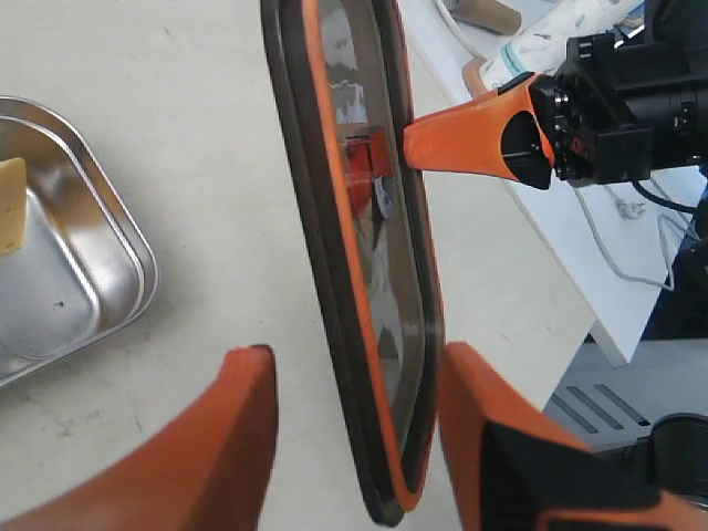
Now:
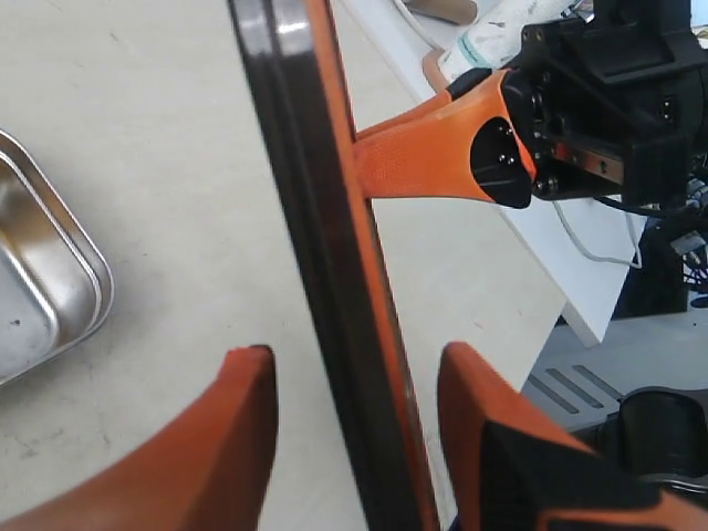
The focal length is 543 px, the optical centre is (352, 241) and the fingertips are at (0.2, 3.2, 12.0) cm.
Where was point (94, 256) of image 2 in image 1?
[140, 244]
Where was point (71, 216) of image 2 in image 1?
[120, 203]
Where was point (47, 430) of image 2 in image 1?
[83, 412]
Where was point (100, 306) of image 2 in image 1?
[142, 294]
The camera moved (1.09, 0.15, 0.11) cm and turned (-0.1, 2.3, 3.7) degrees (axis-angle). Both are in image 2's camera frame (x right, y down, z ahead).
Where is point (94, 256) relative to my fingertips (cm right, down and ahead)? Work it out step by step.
Same point in image 1: (140, 244)
Lens distortion: small, but there's too little parallax to triangulate reliably
Estimated depth ≈ 32.0 cm
Right of the camera ≈ -15.0 cm
Down from the camera ≈ 0.9 cm
Offset = (right, down, depth) - fingertips = (-15.0, 0.9, 32.0) - (0.2, 3.2, 12.0) = (-15.2, -2.3, 20.0) cm
Between the fingers? no
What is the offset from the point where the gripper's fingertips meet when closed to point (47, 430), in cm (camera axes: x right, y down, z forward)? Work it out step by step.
Same point in image 1: (83, 412)
Lens distortion: small
Without the rotation = (83, 412) rotated by (0.1, -2.3, -3.7) degrees = (67, 433)
Shift in x = 67 - 47 = 20 px
Pixels from centre = 67 - 352 = -285 px
Depth = (focal length · move right - pixels from centre · move ahead) / shift = (543 · 1.09 - (-285) · 0.11) / 20 = (591.87 - (-31.35)) / 20 = 623.22 / 20 = 31.2 cm
Right of the camera ≈ -17.3 cm
Down from the camera ≈ 10.7 cm
Offset = (right, down, depth) - fingertips = (-17.3, 10.7, 31.2) - (0.2, 3.2, 12.0) = (-17.5, 7.5, 19.2) cm
Between the fingers? no
